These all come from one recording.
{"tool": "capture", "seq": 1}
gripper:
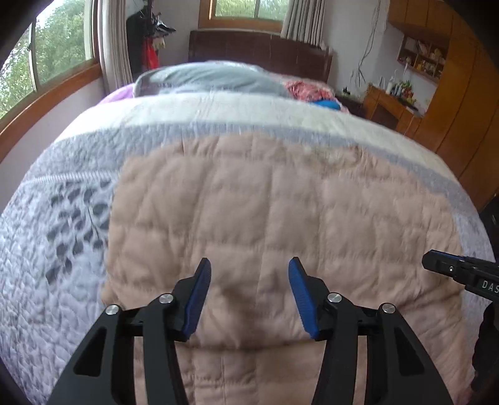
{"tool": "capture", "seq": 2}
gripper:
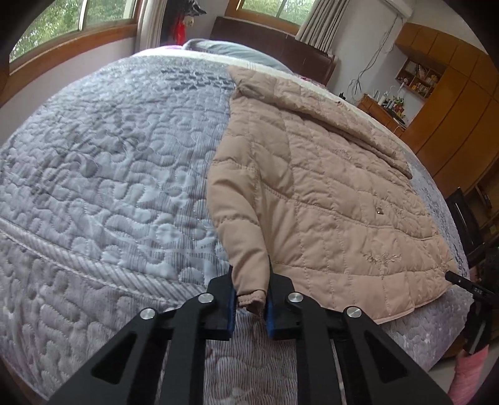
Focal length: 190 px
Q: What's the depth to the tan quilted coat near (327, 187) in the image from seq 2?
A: 210 millimeters
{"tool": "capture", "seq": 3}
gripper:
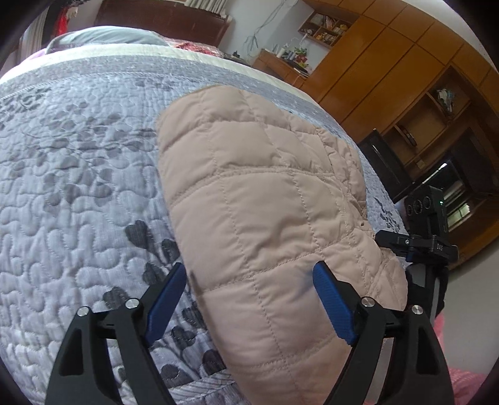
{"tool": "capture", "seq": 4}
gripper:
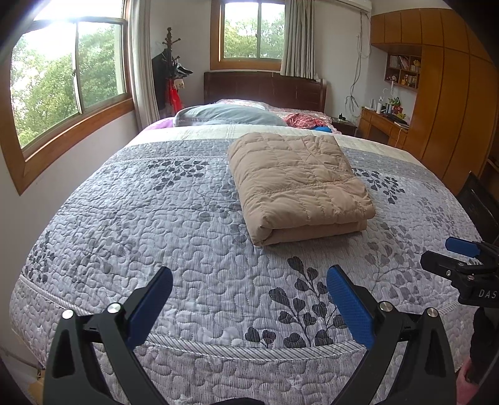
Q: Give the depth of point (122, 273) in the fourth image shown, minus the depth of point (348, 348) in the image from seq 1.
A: 208 millimeters
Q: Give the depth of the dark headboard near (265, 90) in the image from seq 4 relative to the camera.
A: 2339 millimeters
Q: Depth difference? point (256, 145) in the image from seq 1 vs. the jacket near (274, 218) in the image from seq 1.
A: 90 millimeters
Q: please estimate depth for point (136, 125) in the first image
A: 313 millimeters
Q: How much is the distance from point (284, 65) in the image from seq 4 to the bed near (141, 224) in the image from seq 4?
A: 2798 millimeters
